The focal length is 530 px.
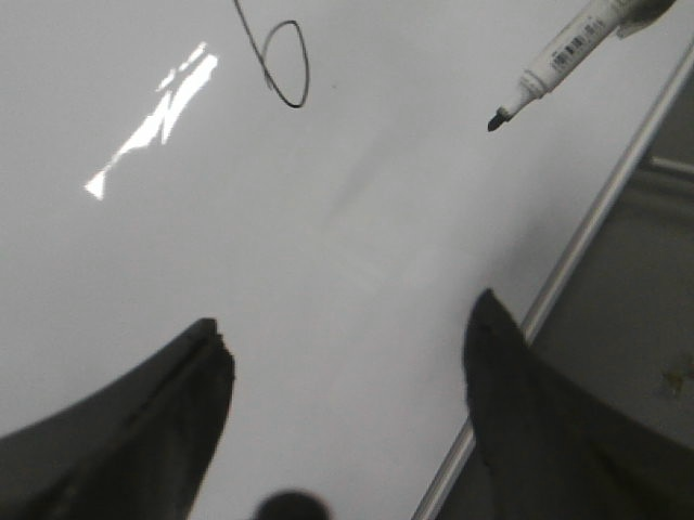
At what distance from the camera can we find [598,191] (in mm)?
462

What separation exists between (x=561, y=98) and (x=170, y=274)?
334 mm

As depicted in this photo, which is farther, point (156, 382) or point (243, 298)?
point (243, 298)

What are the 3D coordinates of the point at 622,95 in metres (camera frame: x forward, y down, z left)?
(0.467, -0.122, -0.240)

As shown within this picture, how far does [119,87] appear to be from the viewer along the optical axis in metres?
0.30

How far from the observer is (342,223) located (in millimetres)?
363

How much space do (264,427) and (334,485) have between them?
0.225 feet

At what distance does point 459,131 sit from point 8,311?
0.31 m

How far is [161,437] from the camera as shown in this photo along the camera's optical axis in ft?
0.27

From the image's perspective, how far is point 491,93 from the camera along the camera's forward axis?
1.343 feet

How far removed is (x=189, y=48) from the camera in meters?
0.32

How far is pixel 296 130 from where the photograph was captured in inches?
13.66

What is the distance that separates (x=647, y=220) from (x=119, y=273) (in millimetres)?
1202

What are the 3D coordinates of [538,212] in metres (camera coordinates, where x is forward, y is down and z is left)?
(0.435, -0.019, -0.155)

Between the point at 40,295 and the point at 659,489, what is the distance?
30.4 cm

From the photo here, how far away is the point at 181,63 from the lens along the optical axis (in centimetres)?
31.6

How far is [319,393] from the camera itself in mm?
359

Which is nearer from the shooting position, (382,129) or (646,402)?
(382,129)

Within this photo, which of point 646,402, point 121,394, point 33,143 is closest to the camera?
point 121,394

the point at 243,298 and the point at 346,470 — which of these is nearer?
the point at 243,298

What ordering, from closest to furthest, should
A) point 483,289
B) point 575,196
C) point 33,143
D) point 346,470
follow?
point 33,143 → point 346,470 → point 483,289 → point 575,196

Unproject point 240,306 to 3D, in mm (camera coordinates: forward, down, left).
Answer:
(335, 44, 68)

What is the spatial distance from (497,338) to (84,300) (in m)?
0.26
